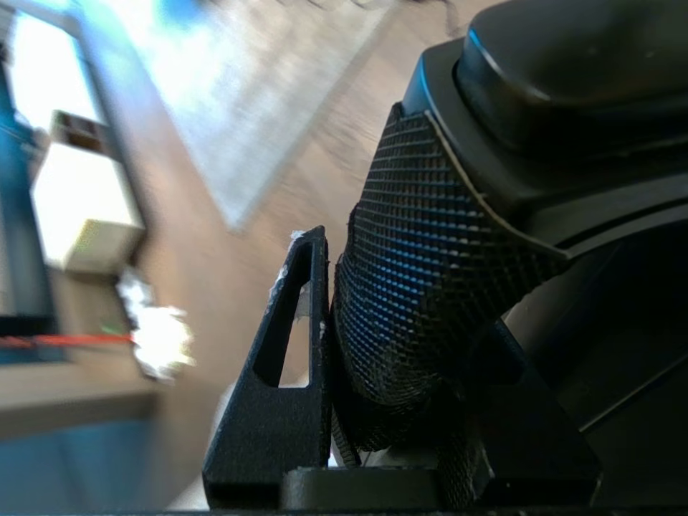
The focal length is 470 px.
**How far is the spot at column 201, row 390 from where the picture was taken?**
212.9 cm.

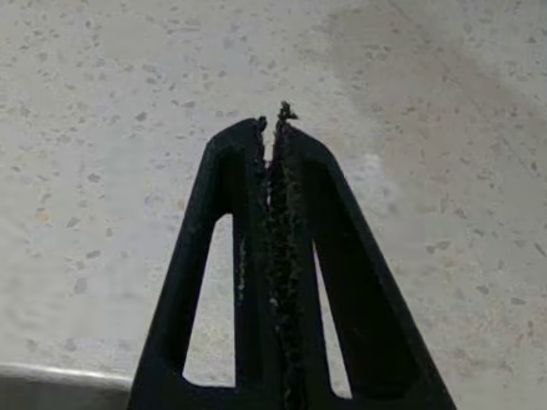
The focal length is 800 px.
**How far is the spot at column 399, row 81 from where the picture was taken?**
29.5 cm.

